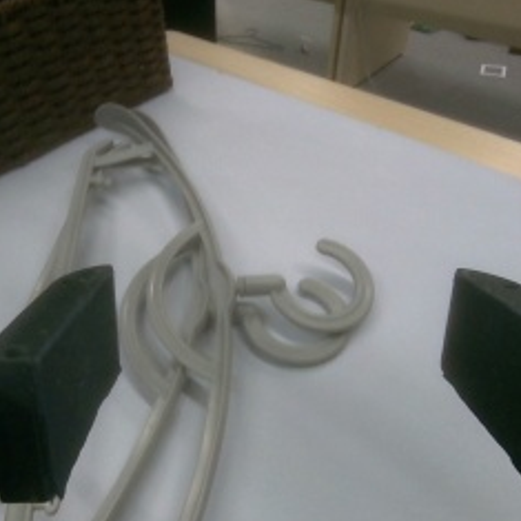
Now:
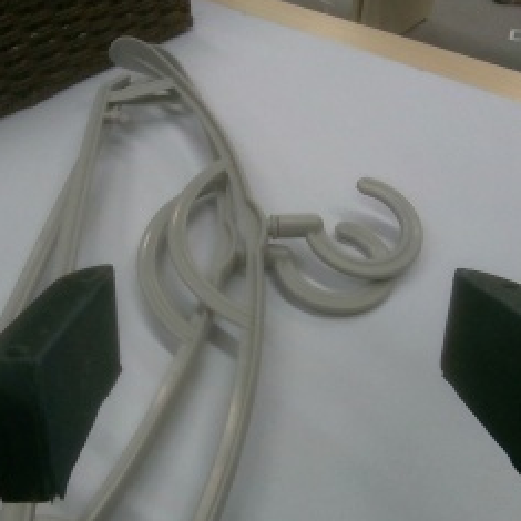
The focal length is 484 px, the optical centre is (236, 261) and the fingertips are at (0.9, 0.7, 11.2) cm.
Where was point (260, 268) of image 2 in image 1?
[228, 323]
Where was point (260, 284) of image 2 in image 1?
[228, 337]
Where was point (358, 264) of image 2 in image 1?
[316, 320]
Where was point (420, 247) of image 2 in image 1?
[372, 302]
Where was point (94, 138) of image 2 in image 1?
[80, 201]
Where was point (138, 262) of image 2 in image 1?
[121, 320]
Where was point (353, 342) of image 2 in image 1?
[313, 391]
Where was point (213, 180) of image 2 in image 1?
[188, 242]
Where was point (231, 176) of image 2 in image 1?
[204, 238]
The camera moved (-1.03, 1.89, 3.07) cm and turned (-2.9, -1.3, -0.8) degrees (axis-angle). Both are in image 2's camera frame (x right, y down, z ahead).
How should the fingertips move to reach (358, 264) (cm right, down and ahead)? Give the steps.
In image 1: (316, 320)
Lens distortion: small
Corrected for the turn = (316, 320) rotated by (2.9, 1.3, 0.8) degrees = (326, 297)
Shift in y = 297 − 264 = 33 px
Pixels from centre = 297 − 261 = 36 px
Depth = (focal length × move down − pixels from centre × move ahead) / shift = (484 × 1.89 − 36 × 3.07) / 33 = (914.76 − 110.52) / 33 = 804.24 / 33 = 24.4 cm
Right of the camera = (x − centre x) × depth / focal length = (358 − 236) × 24.4 / 484 = 6.2 cm
Down from the camera = (y − centre y) × depth / focal length = (264 − 261) × 24.4 / 484 = 0.2 cm
From the fingertips = (right, down, depth) − fingertips = (6.2, 0.2, 24.4) − (0.9, 0.7, 11.2) = (5.3, -0.5, 13.2) cm
Would closing now pinch that exact spot? no
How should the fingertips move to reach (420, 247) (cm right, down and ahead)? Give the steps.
In image 1: (372, 302)
Lens distortion: small
Corrected for the turn = (372, 302) rotated by (2.9, 1.3, 0.8) degrees = (383, 280)
Shift in x = 383 − 420 = -37 px
Pixels from centre = 383 − 236 = 147 px
Depth = (focal length × move right − pixels from centre × move ahead) / shift = (484 × (-1.03) − 147 × 3.07) / (-37) = (-498.52 − 451.29) / (-37) = -949.81 / (-37) = 25.7 cm
Right of the camera = (x − centre x) × depth / focal length = (420 − 236) × 25.7 / 484 = 9.8 cm
Down from the camera = (y − centre y) × depth / focal length = (247 − 261) × 25.7 / 484 = -0.7 cm
From the fingertips = (right, down, depth) − fingertips = (9.8, -0.7, 25.7) − (0.9, 0.7, 11.2) = (8.9, -1.4, 14.5) cm
Would closing now pinch that exact spot? no
